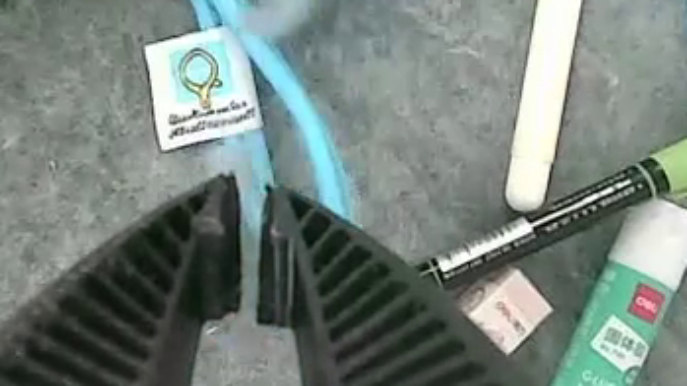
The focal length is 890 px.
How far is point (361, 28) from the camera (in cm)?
25.2
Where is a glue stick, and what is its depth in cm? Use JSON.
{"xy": [623, 327], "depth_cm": 24.5}
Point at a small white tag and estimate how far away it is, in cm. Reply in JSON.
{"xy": [199, 91], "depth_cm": 24.3}
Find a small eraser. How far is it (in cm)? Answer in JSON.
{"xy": [508, 308], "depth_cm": 24.3}
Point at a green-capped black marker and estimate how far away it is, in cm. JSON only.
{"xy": [615, 186], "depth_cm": 25.3}
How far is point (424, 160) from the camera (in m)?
0.25
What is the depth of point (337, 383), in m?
0.09
